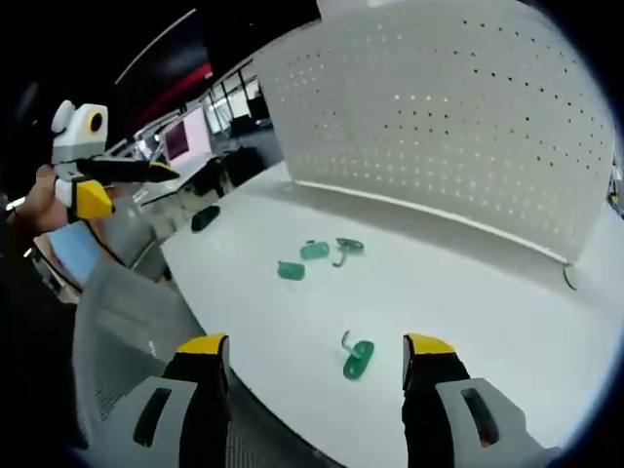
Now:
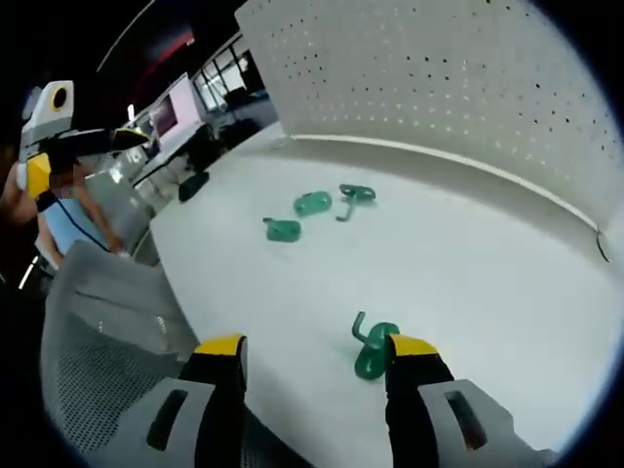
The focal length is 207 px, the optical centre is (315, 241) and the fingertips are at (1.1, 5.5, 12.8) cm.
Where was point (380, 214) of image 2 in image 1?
[369, 263]
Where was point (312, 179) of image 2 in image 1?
[314, 228]
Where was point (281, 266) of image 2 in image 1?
[288, 299]
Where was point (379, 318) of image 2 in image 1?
[362, 337]
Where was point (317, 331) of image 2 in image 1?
[316, 346]
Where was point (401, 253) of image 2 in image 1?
[380, 292]
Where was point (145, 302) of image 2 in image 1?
[167, 321]
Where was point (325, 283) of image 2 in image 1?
[322, 312]
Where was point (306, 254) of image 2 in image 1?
[307, 291]
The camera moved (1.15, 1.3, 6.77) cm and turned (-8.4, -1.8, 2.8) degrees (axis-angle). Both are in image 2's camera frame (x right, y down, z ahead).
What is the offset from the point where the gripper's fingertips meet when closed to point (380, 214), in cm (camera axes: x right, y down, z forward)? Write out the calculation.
Same point in image 1: (369, 263)
Lens distortion: too large to triangulate
Depth by eye ≈ 21.3 cm
Right of the camera ≈ 7.0 cm
Down from the camera ≈ -2.8 cm
From the fingertips = (right, down, depth) − fingertips = (7.0, -2.8, 21.3) − (1.1, 5.5, 12.8) = (5.9, -8.3, 8.5) cm
Between the fingers? no
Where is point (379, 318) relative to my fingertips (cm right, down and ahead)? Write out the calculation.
Same point in image 1: (362, 337)
Lens distortion: too large to triangulate
Depth by eye ≈ 14.4 cm
Right of the camera ≈ 4.8 cm
Down from the camera ≈ 5.8 cm
From the fingertips = (right, down, depth) − fingertips = (4.8, 5.8, 14.4) − (1.1, 5.5, 12.8) = (3.7, 0.3, 1.6) cm
Between the fingers? no
